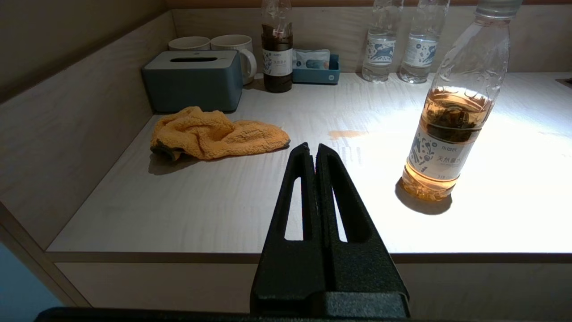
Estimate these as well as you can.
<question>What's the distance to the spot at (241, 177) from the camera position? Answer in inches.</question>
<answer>around 16.7 inches</answer>
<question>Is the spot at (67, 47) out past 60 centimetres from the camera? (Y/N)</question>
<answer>N</answer>
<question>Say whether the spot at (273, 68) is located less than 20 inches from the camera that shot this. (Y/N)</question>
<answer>N</answer>
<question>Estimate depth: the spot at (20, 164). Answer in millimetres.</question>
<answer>around 298 millimetres</answer>
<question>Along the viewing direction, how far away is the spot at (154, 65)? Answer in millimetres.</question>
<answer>around 525 millimetres</answer>
